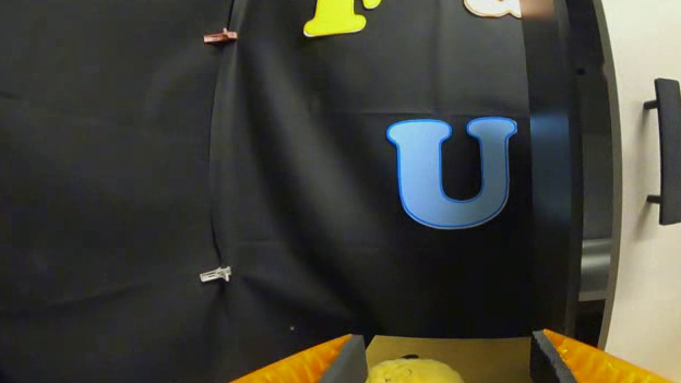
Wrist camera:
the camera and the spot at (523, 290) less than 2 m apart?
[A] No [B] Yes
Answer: B
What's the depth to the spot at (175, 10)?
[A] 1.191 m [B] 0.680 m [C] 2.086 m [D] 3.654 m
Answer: B
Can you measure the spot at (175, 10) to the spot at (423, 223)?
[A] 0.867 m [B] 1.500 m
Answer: A
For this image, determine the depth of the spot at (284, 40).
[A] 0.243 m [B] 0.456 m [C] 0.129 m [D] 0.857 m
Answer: D
